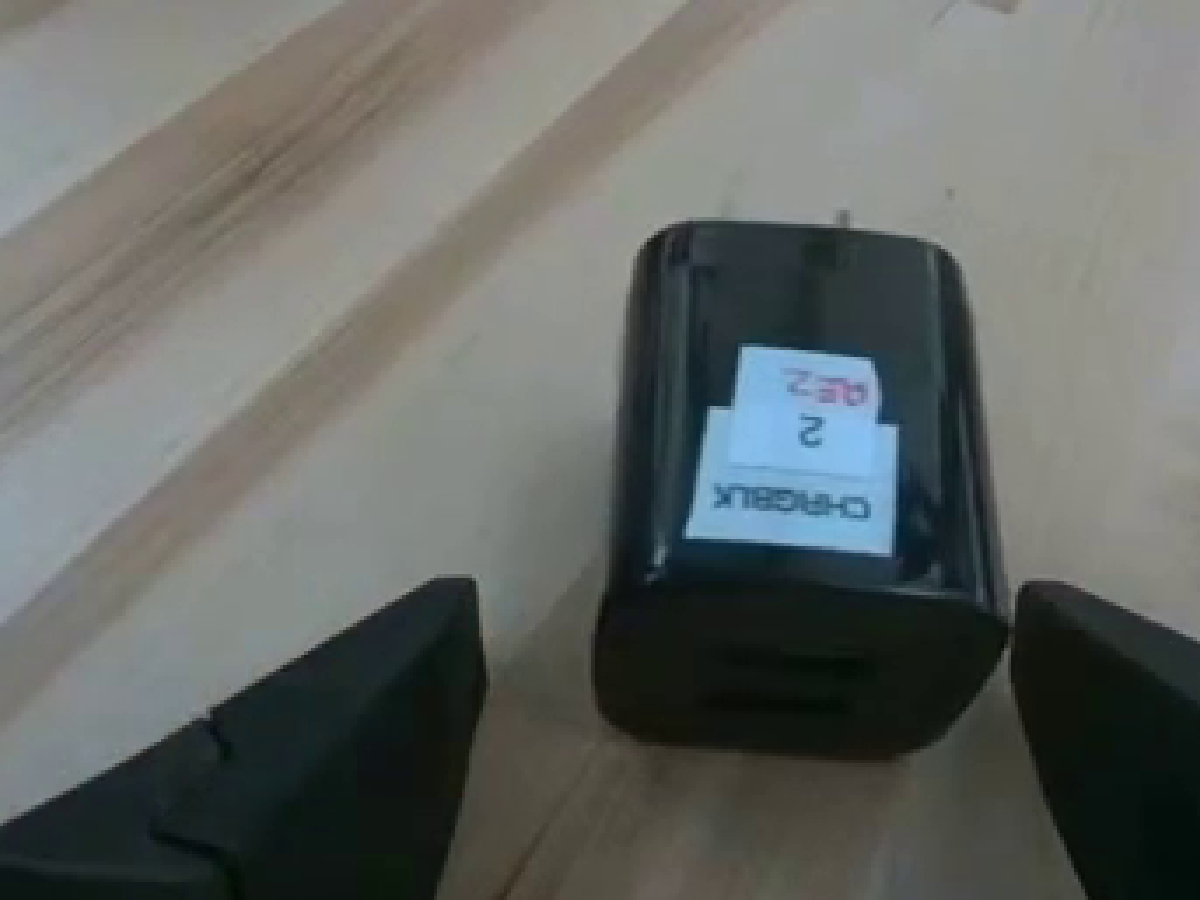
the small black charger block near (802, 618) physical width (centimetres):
3.0
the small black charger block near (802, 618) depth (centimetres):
8.7
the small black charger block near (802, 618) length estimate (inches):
1.9
